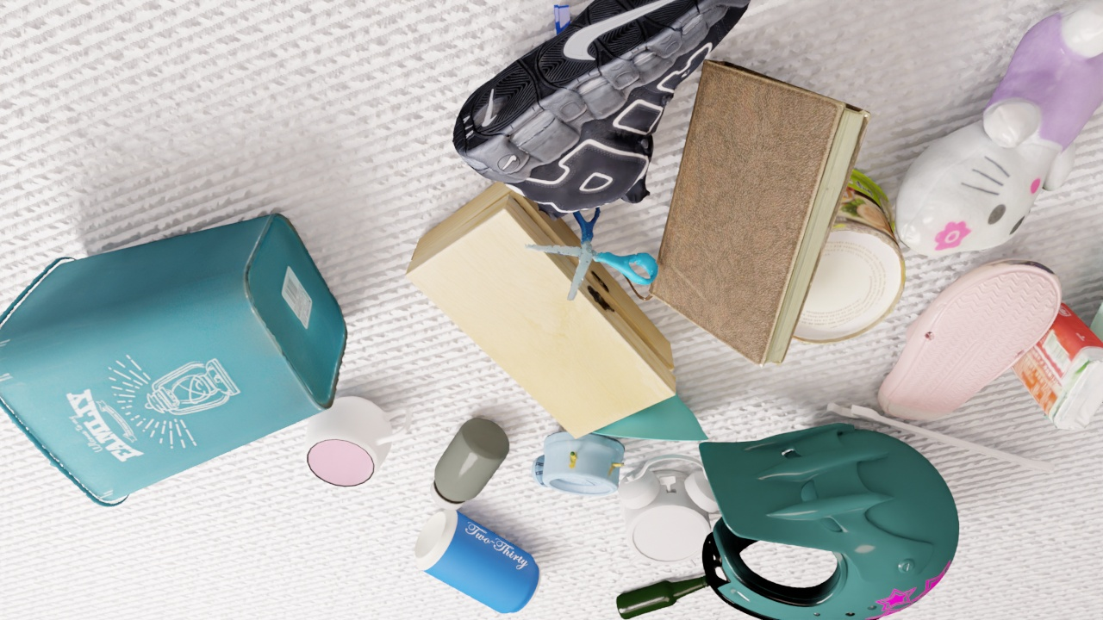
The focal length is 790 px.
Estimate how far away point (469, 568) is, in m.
0.919
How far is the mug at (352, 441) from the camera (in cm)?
84.0
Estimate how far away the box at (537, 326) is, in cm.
74.0
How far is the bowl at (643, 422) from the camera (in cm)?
81.3
